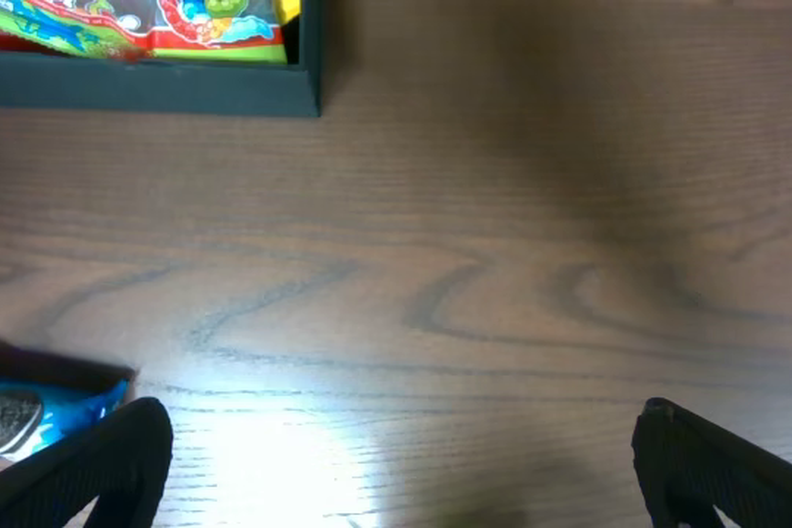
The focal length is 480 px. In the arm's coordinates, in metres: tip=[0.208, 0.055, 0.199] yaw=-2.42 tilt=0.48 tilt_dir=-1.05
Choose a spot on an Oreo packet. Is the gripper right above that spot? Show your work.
Oreo packet: pixel (5, 417)
Going straight down, the gripper lands at: (369, 330)
Gap right in the picture: about -0.190 m
Gap up in the picture: about -0.039 m
Picture right, in the arm's axes = (cos(yaw), sin(yaw)) = (cos(-2.42), sin(-2.42)) = (-0.751, -0.661)
Picture up, in the arm's axes = (-sin(yaw), cos(yaw)) = (0.661, -0.751)
Move = gap right * picture right + gap up * picture up = -0.190 * (-0.751, -0.661) + (-0.039) * (0.661, -0.751) = (0.117, 0.155) m
New position = tip + move = (0.208, 0.055) + (0.117, 0.155) = (0.325, 0.210) m
Length of the move = sqrt(0.117^2 + 0.155^2) = 0.194 m
Lined up (within 0.02 m)? 0.194 >= 0.02, so no
